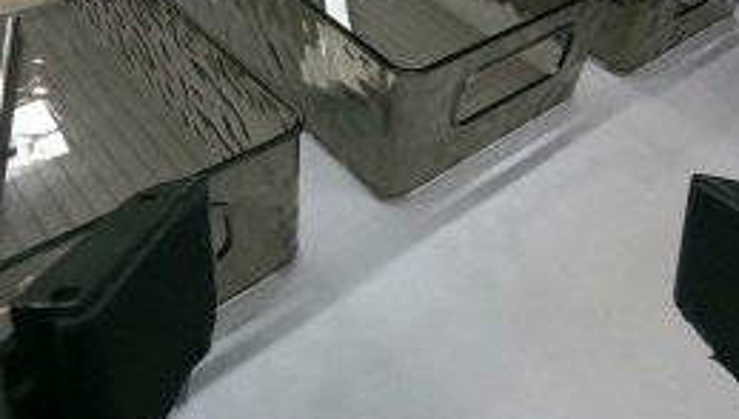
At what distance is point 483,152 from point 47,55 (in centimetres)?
24.5

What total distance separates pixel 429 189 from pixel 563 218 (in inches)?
2.58

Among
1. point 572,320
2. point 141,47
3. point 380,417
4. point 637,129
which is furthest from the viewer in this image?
point 637,129

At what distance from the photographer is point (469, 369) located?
23.9 cm

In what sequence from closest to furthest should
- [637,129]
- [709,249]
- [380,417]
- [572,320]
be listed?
1. [709,249]
2. [380,417]
3. [572,320]
4. [637,129]

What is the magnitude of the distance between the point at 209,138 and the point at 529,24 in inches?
6.15

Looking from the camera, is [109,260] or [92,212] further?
[92,212]

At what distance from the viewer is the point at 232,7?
32.0 cm

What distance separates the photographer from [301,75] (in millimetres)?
296

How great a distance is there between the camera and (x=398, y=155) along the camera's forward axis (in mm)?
268

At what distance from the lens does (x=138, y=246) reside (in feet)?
0.250

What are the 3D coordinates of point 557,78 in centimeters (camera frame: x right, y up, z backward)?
(10.1, 7.0, -32.3)

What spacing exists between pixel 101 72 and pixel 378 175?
16.9 centimetres

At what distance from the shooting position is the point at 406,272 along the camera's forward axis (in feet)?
0.875

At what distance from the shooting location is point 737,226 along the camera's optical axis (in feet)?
0.269

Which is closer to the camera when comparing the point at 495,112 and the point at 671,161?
the point at 495,112

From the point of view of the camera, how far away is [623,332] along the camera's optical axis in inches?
9.98

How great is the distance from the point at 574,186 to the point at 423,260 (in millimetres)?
94

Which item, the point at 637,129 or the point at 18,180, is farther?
the point at 637,129

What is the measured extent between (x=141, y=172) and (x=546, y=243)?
0.190 meters

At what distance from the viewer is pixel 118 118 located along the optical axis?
1.033 feet

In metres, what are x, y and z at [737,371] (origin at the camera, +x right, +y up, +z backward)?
(0.051, -0.023, -0.085)

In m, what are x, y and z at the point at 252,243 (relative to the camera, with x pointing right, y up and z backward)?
(-0.043, -0.012, -0.236)
